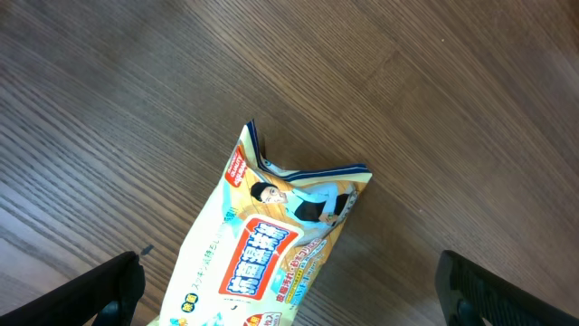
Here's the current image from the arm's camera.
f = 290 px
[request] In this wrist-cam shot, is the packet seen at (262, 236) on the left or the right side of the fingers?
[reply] left
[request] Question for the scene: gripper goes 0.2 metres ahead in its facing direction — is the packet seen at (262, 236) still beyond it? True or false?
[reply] false
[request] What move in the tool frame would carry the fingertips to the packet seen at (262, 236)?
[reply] 0.022 metres left; 0.092 metres down; 0.124 metres forward
